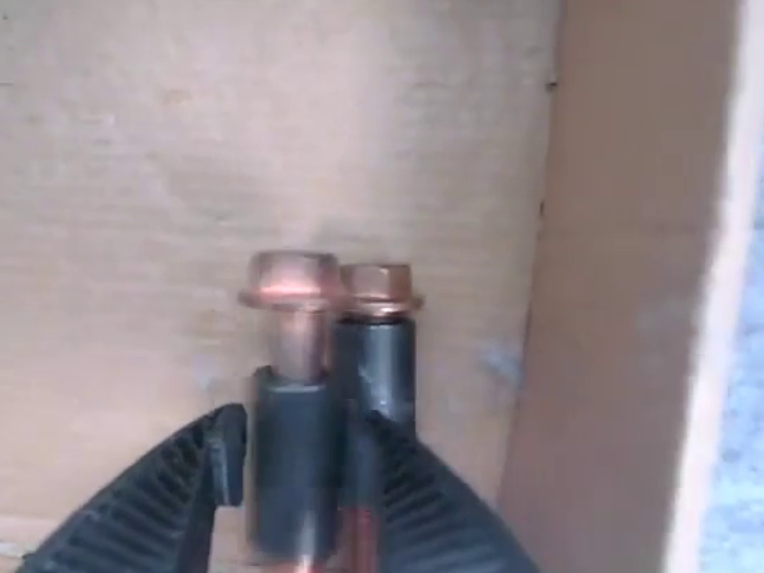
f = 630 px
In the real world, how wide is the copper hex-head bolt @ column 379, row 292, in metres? About 0.011 m.
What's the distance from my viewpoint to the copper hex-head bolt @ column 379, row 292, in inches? Approximately 5.0 in.
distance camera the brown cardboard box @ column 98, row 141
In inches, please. The camera is 6.0 in from the brown cardboard box @ column 98, row 141.
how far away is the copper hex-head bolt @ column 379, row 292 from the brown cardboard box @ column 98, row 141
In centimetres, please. Close to 7.9 cm.
